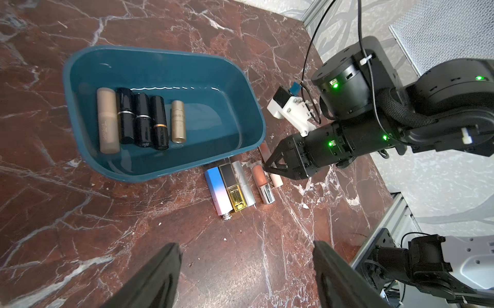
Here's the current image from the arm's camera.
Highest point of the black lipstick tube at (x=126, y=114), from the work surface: 2cm
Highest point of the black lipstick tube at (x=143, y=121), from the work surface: 2cm
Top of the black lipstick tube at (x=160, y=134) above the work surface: 2cm
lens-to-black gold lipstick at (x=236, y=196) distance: 28cm
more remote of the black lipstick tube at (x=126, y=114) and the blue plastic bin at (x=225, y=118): the blue plastic bin
